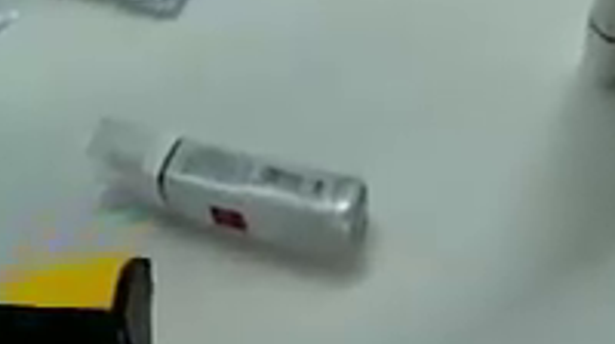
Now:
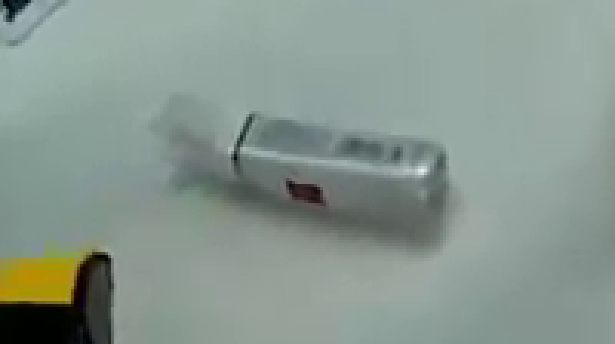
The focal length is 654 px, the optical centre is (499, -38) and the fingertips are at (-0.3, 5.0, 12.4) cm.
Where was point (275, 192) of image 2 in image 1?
[199, 216]
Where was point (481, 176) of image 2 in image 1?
[405, 214]
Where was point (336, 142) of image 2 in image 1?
[258, 171]
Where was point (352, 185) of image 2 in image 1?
[274, 214]
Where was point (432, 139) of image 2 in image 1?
[353, 174]
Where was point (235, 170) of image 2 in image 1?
[160, 193]
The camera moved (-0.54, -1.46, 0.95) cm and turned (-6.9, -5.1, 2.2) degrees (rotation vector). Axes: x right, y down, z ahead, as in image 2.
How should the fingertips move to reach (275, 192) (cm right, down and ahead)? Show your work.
In image 1: (199, 216)
Lens distortion: too large to triangulate
Estimated depth: about 24.6 cm
Right of the camera: about -9.2 cm
Down from the camera: about 9.5 cm
From the fingertips = (right, down, depth) - fingertips = (-9.2, 9.5, 24.6) - (-0.3, 5.0, 12.4) = (-8.9, 4.5, 12.2) cm
Between the fingers? no
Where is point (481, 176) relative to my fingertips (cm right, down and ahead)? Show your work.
In image 1: (405, 214)
Lens distortion: too large to triangulate
Estimated depth: about 27.0 cm
Right of the camera: about -0.8 cm
Down from the camera: about 9.2 cm
From the fingertips = (right, down, depth) - fingertips = (-0.8, 9.2, 27.0) - (-0.3, 5.0, 12.4) = (-0.5, 4.2, 14.6) cm
Between the fingers? no
